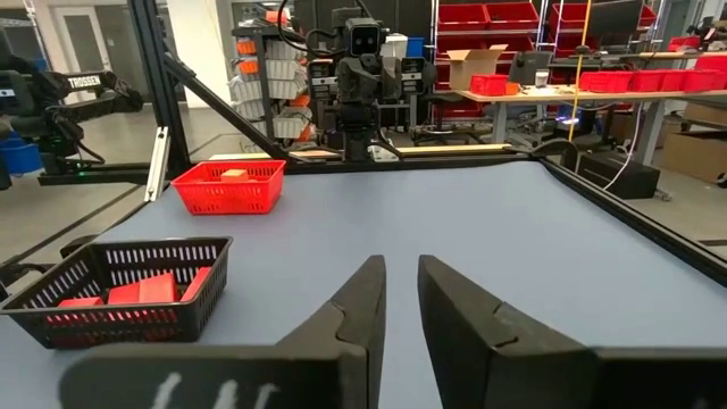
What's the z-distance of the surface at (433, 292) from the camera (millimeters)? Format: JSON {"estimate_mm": 86}
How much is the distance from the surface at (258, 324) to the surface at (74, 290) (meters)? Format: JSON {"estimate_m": 0.179}
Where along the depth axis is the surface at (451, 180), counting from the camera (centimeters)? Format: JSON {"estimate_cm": 68.6}
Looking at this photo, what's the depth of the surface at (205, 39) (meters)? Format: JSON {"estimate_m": 4.221}
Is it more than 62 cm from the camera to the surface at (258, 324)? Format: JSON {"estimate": false}
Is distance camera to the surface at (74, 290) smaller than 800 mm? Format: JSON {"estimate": true}
